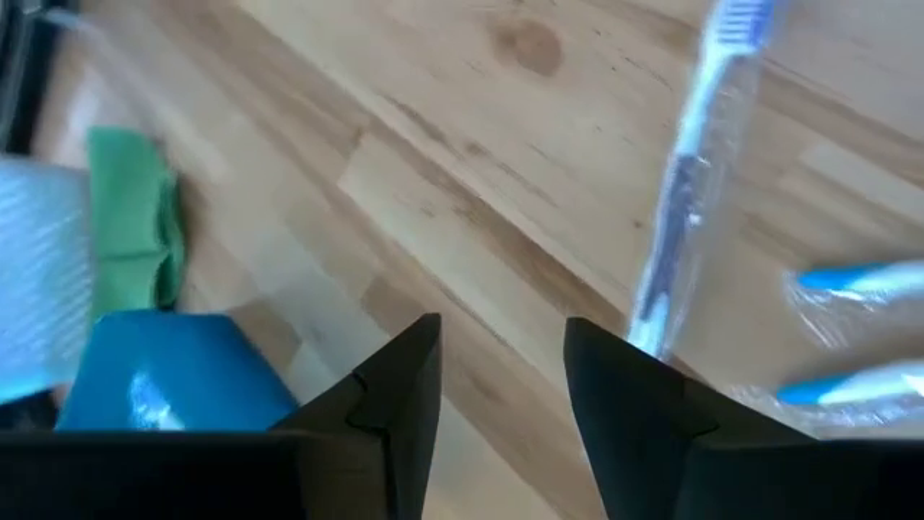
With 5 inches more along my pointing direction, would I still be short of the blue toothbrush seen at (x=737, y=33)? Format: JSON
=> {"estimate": false}
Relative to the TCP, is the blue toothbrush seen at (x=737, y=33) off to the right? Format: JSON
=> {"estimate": true}
